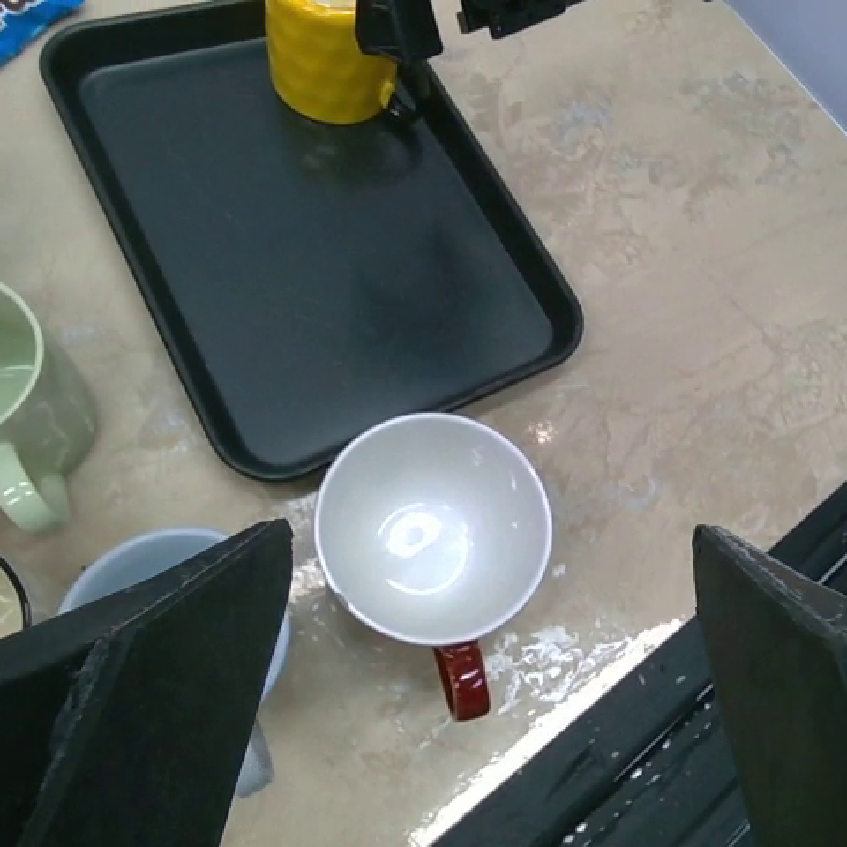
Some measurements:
With 12 o'clock as straight ahead, which is closer to the direction of the white cup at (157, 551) for a viewer in front of the camera looking back at it: 3 o'clock or 9 o'clock?
Answer: 3 o'clock
For the mug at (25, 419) to have a larger x coordinate than the white cup, which way must the x-axis increase across the image: left or right?
Answer: left
Sweeping upward from the bottom border of the picture, would the white cup be reached after the mug?
Answer: no
